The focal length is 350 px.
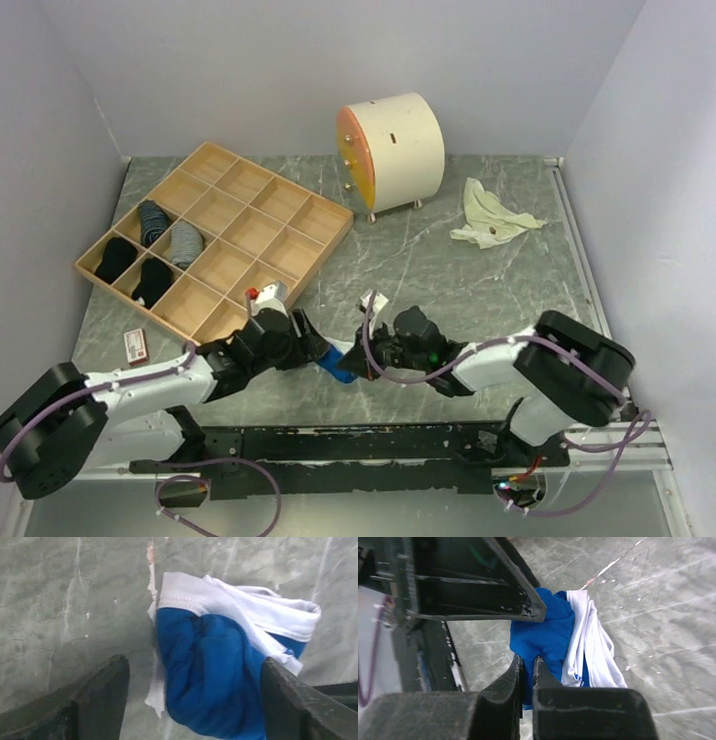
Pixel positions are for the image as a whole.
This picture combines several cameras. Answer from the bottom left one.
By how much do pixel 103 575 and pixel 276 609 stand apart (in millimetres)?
88

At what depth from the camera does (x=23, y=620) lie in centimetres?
14.2

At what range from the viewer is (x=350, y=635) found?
0.264m

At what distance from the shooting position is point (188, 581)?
17.3 centimetres

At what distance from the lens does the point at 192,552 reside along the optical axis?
0.572 feet

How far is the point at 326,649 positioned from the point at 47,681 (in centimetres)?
19.1

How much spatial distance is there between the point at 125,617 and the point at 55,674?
0.127 feet

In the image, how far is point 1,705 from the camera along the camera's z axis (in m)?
0.145

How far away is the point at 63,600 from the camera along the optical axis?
14.8 cm

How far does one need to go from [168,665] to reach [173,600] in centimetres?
3.2

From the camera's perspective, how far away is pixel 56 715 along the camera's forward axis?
8.6cm

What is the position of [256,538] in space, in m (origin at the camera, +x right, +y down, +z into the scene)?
(0.044, -0.057, 0.193)

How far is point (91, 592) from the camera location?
0.153 m

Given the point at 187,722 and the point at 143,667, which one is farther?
the point at 143,667

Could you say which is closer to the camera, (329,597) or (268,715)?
(268,715)

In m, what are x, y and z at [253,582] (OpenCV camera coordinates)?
(0.043, -0.032, 0.199)

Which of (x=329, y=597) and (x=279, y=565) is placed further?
(x=329, y=597)
